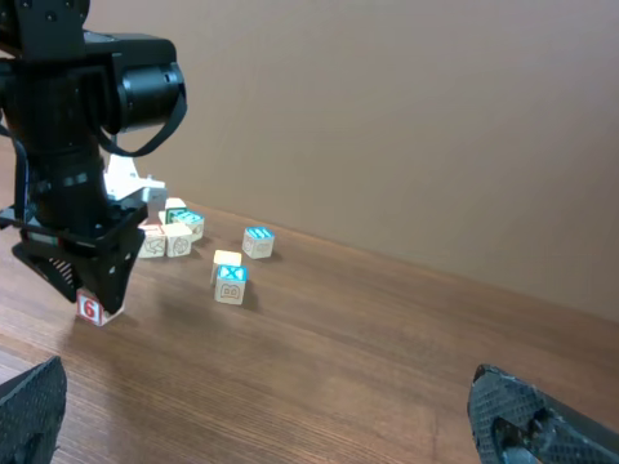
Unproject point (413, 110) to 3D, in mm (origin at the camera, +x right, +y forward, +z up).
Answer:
(135, 566, 161)

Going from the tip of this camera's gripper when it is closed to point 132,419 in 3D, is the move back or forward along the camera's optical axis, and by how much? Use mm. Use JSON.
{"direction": "forward", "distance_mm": 190}

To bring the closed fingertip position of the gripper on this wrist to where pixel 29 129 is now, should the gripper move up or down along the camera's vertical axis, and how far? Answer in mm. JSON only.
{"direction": "up", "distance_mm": 100}

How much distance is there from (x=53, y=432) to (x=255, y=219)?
0.578 metres

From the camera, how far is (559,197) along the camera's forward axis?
1.887ft

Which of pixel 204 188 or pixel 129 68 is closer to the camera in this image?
pixel 129 68

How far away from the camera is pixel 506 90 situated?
54.0 cm

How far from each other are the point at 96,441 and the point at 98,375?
6.0cm

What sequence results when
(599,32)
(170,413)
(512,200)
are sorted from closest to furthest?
(170,413) < (599,32) < (512,200)

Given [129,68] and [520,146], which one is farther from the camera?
[520,146]

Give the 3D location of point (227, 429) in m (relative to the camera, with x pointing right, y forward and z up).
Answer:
(-0.060, 0.299, -0.144)

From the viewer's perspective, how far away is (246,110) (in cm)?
60.4

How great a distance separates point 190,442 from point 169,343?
103 millimetres

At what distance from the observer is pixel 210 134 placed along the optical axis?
627 millimetres

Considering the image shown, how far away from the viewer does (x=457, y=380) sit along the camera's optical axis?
1.350 ft

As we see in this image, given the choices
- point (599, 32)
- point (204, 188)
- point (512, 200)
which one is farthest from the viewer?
point (204, 188)

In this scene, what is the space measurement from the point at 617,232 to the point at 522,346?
8.58 inches

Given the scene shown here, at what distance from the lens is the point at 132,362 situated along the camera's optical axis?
332mm

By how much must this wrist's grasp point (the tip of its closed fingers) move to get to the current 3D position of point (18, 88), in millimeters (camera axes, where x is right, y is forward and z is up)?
(-166, 141, 122)

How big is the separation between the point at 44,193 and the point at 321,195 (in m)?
0.411

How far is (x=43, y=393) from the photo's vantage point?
0.264ft

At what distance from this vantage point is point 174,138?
2.099 feet

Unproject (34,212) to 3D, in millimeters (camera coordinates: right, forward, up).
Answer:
(-202, 287, 15)

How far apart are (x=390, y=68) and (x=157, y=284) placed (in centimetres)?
39.6

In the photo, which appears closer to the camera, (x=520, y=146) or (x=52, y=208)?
(x=52, y=208)

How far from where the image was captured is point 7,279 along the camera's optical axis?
388 mm

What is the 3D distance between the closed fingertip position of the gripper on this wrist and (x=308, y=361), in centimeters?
30.5
